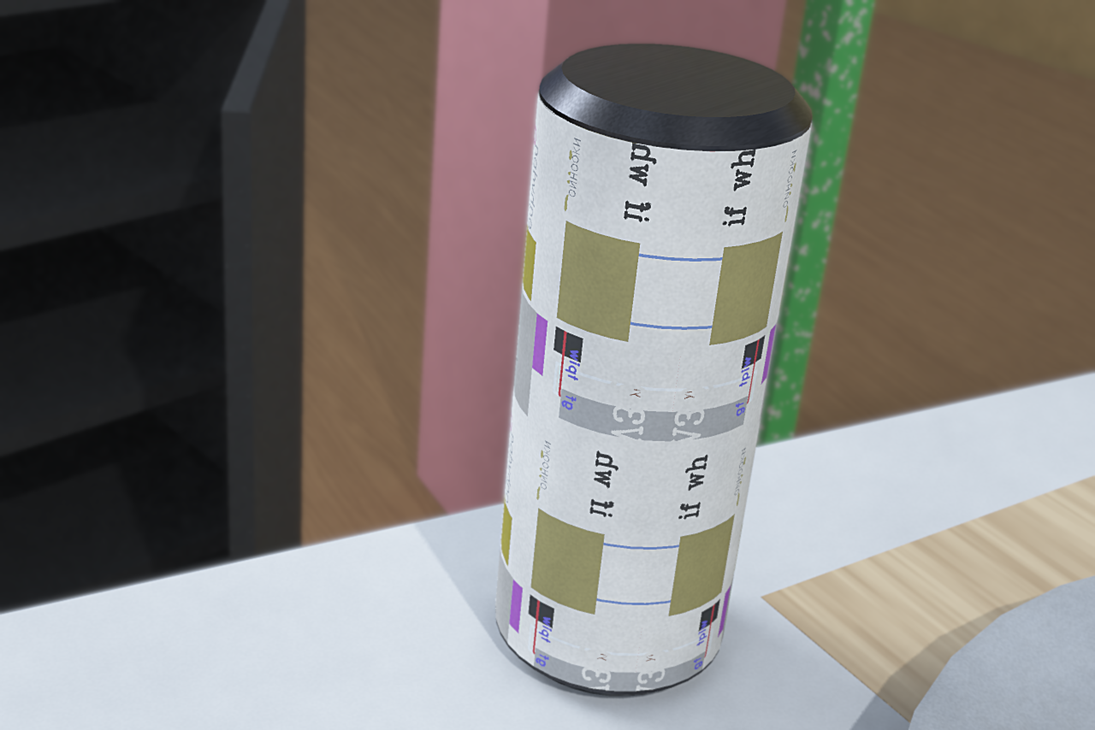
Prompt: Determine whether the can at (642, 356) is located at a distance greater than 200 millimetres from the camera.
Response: Yes.

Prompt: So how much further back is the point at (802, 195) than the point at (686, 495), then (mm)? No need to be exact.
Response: 1363 millimetres.

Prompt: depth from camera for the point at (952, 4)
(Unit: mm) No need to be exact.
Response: 3889 millimetres.

